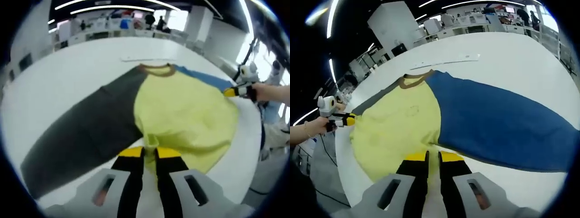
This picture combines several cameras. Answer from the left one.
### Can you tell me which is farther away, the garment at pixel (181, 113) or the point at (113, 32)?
the point at (113, 32)

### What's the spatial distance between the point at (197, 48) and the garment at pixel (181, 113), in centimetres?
348.4 centimetres

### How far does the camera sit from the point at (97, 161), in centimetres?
10.6 centimetres

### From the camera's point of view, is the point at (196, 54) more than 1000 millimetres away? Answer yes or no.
no

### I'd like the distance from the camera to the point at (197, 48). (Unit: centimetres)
256.3 centimetres

